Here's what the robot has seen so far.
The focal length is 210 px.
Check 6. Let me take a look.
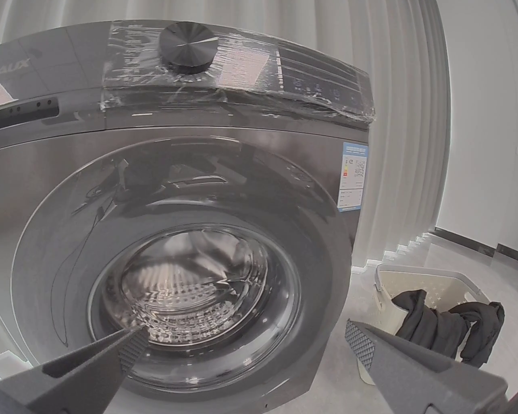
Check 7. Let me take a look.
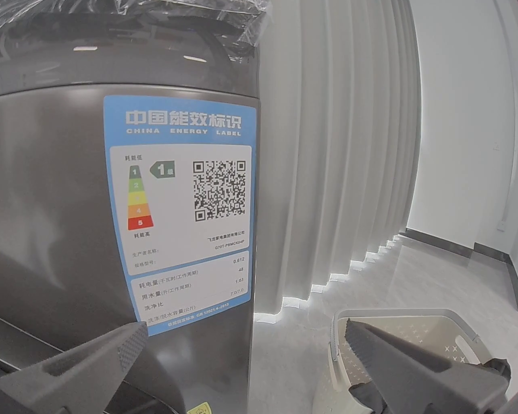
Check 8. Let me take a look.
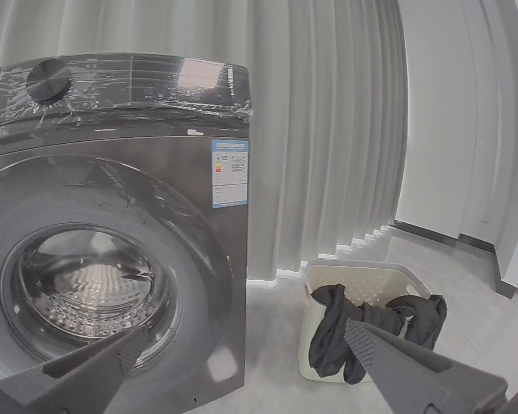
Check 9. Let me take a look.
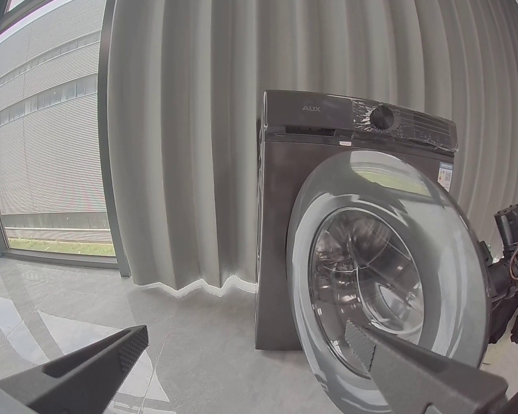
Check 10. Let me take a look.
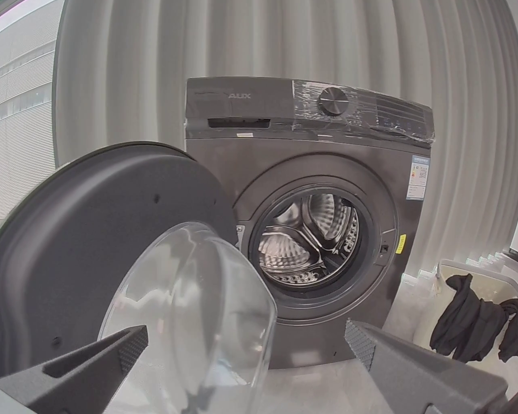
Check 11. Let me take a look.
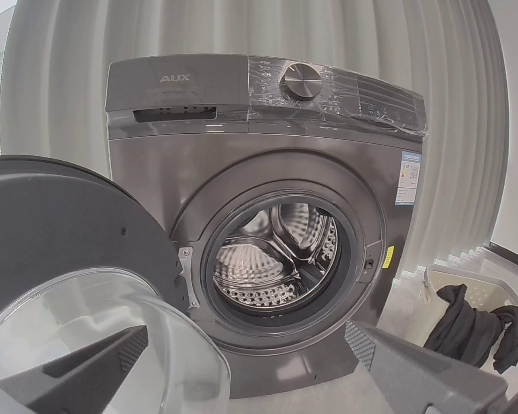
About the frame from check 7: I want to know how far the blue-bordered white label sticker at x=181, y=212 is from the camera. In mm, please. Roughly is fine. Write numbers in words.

Eighty-eight millimetres.

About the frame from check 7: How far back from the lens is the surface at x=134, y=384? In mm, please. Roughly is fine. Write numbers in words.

Eighty-seven millimetres.

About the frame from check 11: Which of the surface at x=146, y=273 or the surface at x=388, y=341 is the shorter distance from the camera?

The surface at x=388, y=341.

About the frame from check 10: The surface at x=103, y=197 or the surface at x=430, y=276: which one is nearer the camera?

The surface at x=103, y=197.

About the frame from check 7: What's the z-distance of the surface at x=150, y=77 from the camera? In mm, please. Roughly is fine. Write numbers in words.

Sixty-eight millimetres.

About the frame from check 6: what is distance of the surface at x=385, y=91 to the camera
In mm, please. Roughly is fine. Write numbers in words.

One thousand millimetres.

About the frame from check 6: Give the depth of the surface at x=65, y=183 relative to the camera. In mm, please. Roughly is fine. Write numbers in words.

One hundred thirty-six millimetres.

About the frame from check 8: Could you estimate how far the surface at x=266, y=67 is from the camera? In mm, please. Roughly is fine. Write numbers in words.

Eight hundred forty-seven millimetres.

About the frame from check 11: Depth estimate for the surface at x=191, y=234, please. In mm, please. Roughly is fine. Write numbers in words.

Three hundred thirty-two millimetres.

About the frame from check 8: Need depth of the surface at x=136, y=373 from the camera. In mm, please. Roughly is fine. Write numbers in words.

Two hundred ninety-three millimetres.

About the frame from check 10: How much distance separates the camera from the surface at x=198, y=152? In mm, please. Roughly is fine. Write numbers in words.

Four hundred four millimetres.

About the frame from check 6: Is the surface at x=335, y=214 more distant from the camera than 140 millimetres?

Yes.

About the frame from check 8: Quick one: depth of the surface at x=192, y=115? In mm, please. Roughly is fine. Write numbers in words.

Two hundred eighty millimetres.

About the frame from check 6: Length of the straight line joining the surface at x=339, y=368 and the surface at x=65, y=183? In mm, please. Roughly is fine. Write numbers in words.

Eight hundred eighty millimetres.

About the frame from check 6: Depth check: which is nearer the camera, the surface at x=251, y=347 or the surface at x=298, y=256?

The surface at x=298, y=256.

